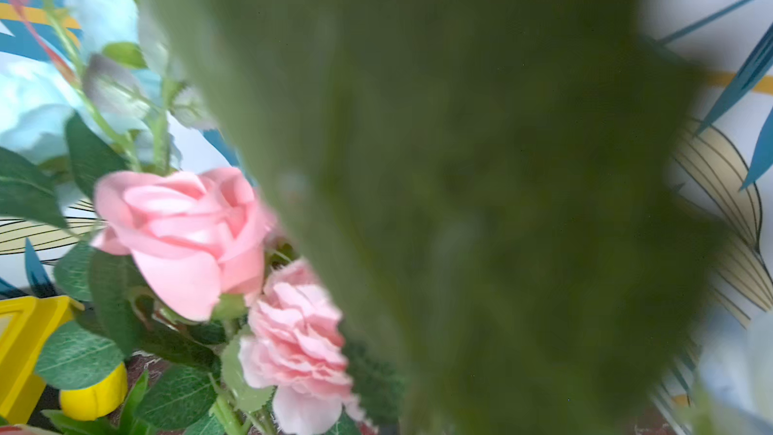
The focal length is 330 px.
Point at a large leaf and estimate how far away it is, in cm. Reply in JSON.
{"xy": [96, 160], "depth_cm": 13.4}
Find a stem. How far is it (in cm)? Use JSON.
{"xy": [225, 413], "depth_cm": 17.4}
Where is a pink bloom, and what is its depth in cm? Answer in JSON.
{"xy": [190, 223], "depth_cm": 11.4}
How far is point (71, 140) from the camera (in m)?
0.129
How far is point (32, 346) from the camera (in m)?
0.407
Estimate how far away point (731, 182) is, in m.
0.364
